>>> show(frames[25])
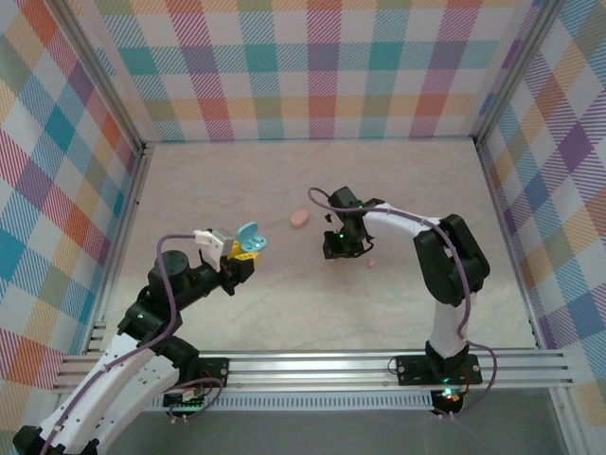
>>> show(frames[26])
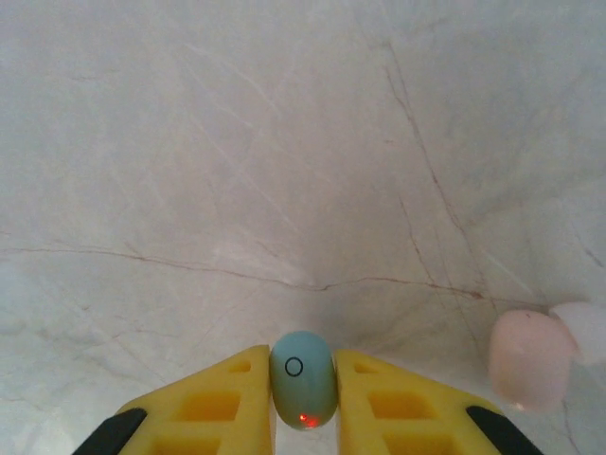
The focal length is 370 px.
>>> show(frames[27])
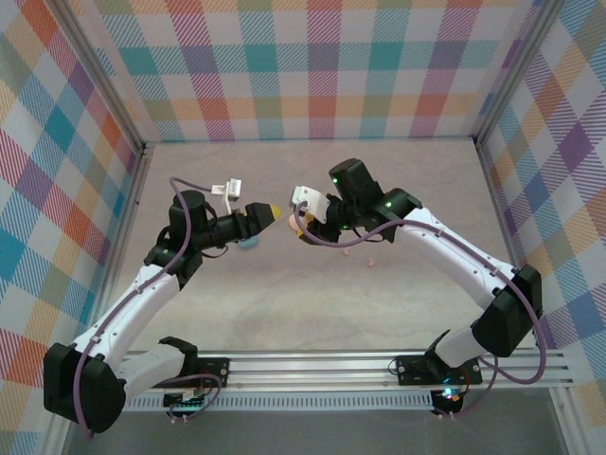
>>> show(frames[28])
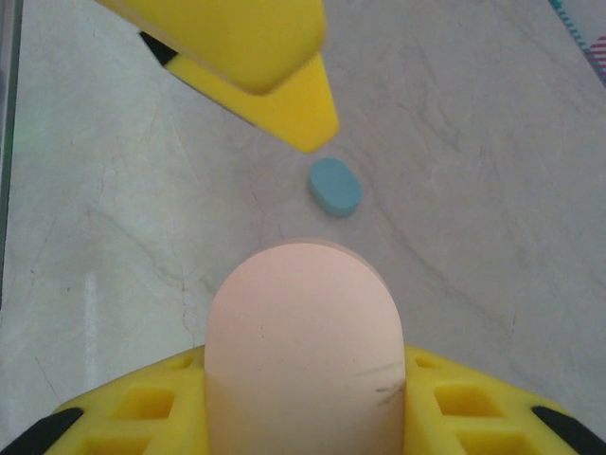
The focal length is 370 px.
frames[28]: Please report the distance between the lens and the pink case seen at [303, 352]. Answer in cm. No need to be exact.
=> 7 centimetres
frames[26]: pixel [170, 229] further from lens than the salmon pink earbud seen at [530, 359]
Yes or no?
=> yes
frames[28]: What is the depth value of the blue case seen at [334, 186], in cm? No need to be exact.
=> 36 centimetres
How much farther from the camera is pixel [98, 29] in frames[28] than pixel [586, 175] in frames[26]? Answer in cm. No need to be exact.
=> 37 centimetres
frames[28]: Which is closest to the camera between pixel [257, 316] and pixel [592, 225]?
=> pixel [257, 316]
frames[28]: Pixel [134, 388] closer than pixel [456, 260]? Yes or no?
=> yes
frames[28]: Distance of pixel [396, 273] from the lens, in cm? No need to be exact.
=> 36 centimetres
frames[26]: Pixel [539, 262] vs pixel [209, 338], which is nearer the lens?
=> pixel [539, 262]
